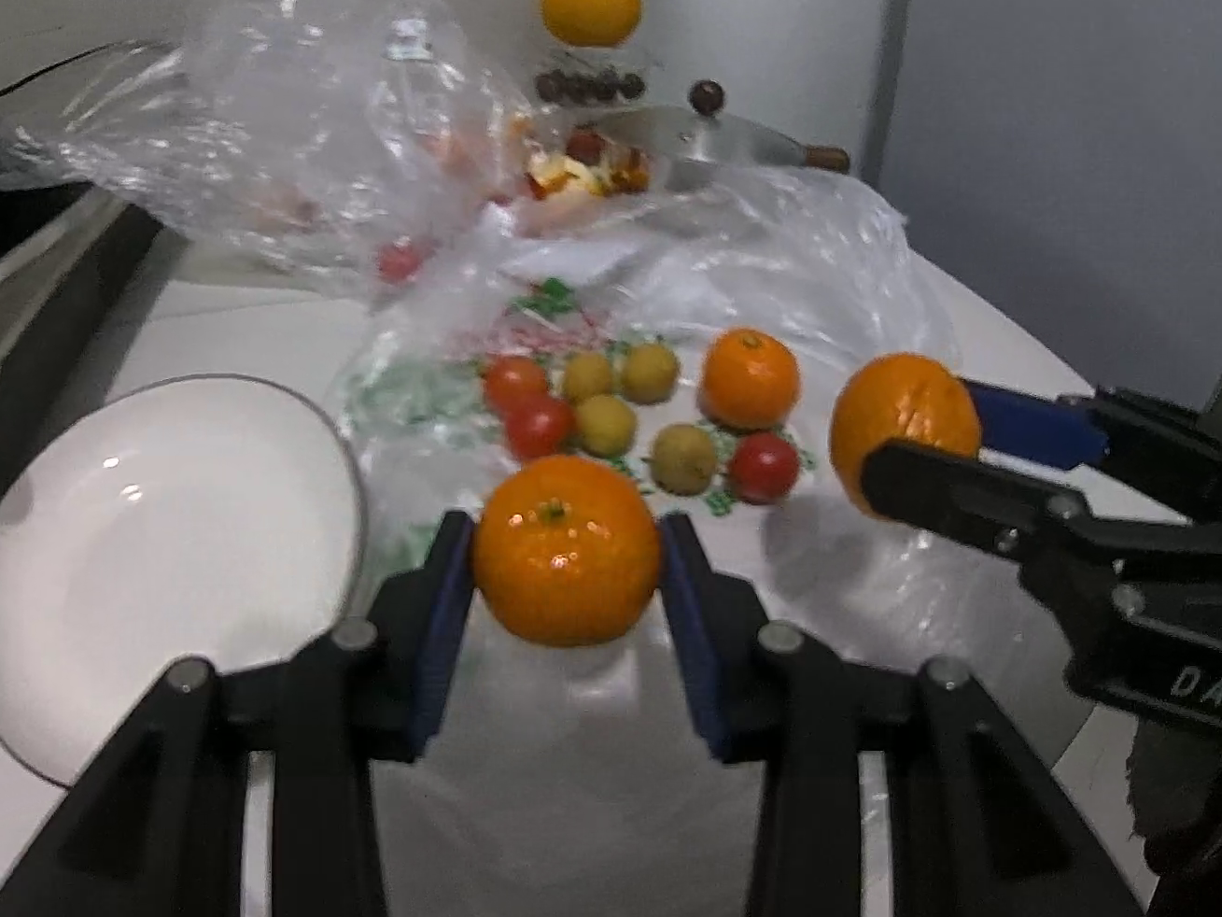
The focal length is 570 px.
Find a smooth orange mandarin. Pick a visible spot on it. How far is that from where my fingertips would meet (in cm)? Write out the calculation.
Where the fingertips would meet: at (560, 535), depth ≈ 13.1 cm
Smooth orange mandarin: at (568, 540), depth ≈ 10.3 cm
Ahead = object depth − fingertip depth = 10.3 − 13.1 = -2.8 cm
Right of the fingertips ≈ 0.1 cm
Down from the fingertips ≈ -0.6 cm
Distance = √(ahead² + right² + down²) = √((-2.8)² + 0.1² + (-0.6)²) = 2.9 cm
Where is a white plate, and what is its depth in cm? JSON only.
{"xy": [194, 518], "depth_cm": 18.6}
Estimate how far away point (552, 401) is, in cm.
22.3
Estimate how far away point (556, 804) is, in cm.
12.4
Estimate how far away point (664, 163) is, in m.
0.378
